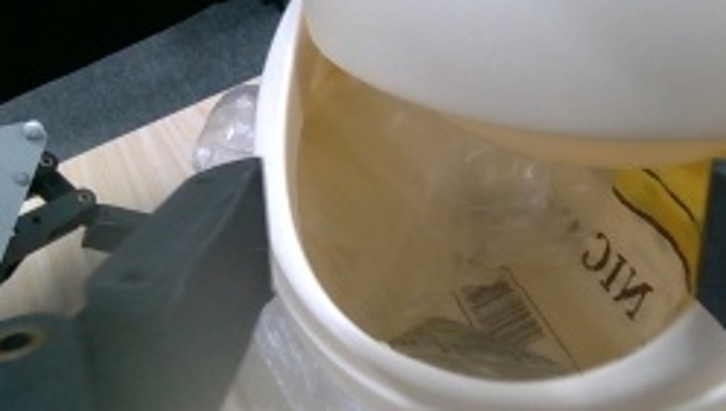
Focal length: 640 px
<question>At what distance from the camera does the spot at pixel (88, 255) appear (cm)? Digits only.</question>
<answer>33.0</answer>
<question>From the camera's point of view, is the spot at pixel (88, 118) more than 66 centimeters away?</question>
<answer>yes</answer>
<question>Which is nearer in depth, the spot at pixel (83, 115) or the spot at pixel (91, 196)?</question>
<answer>spot at pixel (91, 196)</answer>
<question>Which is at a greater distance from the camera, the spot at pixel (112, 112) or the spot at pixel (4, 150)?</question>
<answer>spot at pixel (112, 112)</answer>
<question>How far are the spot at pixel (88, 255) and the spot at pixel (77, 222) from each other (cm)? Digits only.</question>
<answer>4.7</answer>
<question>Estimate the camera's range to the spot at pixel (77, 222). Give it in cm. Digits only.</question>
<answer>28.8</answer>
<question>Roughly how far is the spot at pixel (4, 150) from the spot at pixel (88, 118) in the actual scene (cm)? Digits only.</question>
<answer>114.4</answer>
